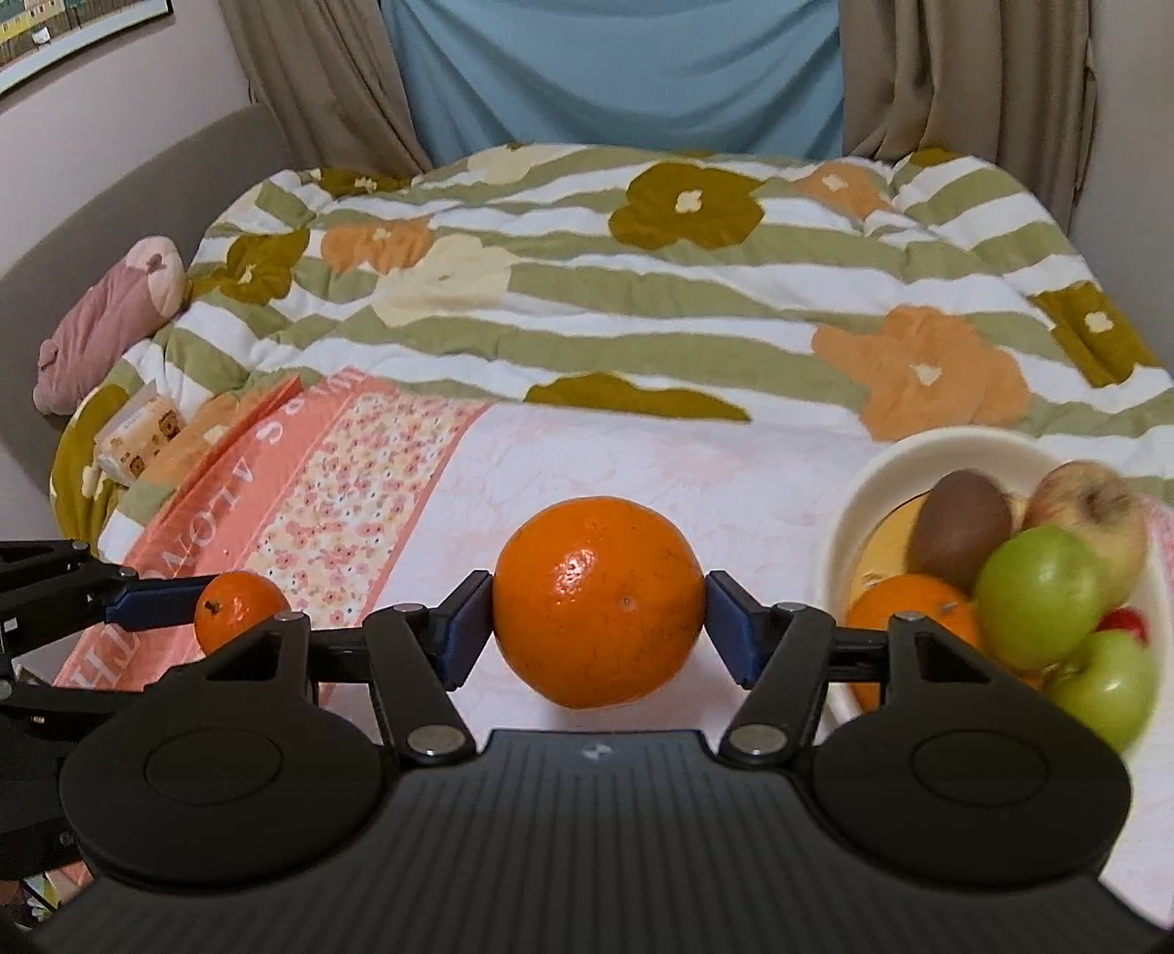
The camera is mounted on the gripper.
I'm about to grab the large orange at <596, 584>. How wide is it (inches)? 2.0 in
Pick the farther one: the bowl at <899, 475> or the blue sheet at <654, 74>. the blue sheet
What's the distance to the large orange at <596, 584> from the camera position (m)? 0.123 m
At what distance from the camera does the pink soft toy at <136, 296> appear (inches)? 27.5 in
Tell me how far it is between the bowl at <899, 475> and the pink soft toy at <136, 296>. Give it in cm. 112.0 cm
